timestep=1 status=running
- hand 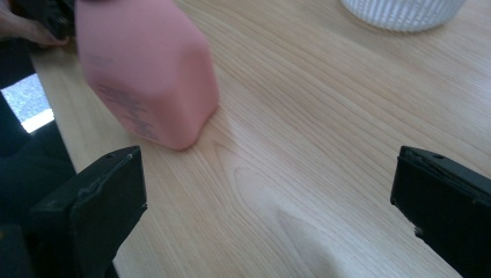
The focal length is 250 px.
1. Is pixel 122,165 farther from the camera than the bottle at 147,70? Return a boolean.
false
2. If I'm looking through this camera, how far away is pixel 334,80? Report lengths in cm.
The camera sees pixel 334,80 at a depth of 22.6 cm.
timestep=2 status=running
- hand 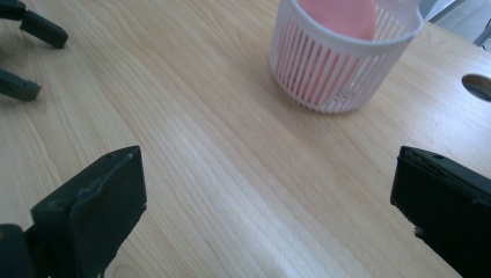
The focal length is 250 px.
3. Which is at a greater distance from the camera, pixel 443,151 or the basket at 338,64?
Comparing the basket at 338,64 and pixel 443,151, the more distant object is pixel 443,151.
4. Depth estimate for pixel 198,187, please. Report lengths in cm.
The distance from the camera to pixel 198,187 is 20.7 cm.
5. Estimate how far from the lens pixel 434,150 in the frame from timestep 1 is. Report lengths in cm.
The depth of pixel 434,150 in the frame from timestep 1 is 17.8 cm.
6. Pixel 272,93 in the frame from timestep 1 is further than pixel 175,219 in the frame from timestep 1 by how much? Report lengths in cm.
From the viewpoint, pixel 272,93 in the frame from timestep 1 is farther than pixel 175,219 in the frame from timestep 1 by approximately 5.6 cm.
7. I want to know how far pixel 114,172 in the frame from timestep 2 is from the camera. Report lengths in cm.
Looking through the camera, pixel 114,172 in the frame from timestep 2 is about 6.8 cm away.
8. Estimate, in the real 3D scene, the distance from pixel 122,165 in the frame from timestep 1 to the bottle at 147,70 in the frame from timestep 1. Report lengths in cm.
In the real scene, pixel 122,165 in the frame from timestep 1 and the bottle at 147,70 in the frame from timestep 1 are separated by 8.2 cm, point to point.
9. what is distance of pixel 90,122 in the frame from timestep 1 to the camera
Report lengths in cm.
As far as I can tell, pixel 90,122 in the frame from timestep 1 is 23.0 cm from the camera.
